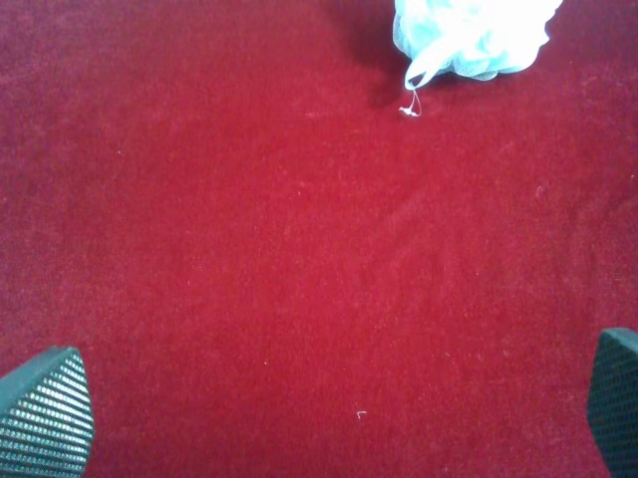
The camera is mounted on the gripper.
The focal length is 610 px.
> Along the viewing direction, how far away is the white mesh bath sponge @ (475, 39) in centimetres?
46.4
